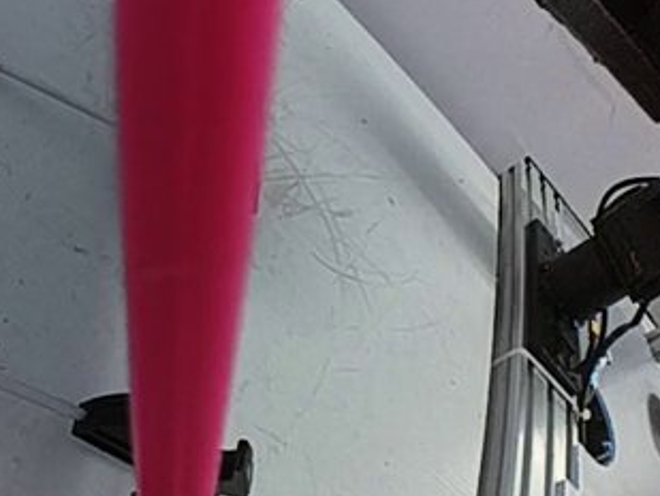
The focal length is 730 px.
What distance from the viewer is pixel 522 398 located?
0.522 meters

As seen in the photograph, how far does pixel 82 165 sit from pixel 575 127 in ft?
1.894

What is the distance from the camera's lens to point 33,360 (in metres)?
0.259

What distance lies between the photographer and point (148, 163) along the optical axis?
0.040 m

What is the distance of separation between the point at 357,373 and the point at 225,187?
37.7 cm

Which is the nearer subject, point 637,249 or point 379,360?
point 379,360

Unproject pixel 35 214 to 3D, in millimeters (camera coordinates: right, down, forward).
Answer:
(-126, -13, 294)

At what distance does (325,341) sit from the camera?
40.4 cm

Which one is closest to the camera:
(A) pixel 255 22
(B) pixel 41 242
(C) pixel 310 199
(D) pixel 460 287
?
(A) pixel 255 22

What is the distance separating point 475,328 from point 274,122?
0.216 metres

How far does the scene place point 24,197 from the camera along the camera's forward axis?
0.293 metres

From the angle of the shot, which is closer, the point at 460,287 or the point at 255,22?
the point at 255,22

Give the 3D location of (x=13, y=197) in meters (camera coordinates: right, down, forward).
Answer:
(-0.134, -0.020, 0.288)

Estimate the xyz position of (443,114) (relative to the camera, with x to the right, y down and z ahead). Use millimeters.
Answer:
(119, -135, 741)

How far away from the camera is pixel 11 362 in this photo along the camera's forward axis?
25.1 centimetres

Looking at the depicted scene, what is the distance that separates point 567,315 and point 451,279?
149 mm

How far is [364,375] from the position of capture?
1.357 ft

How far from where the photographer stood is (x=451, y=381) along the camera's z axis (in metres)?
0.483

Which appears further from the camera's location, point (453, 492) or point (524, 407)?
point (524, 407)

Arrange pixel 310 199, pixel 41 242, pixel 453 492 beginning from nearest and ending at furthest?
pixel 41 242 < pixel 453 492 < pixel 310 199

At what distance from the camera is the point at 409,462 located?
403 millimetres

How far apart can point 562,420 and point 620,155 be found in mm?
334

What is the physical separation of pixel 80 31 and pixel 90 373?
0.672 ft
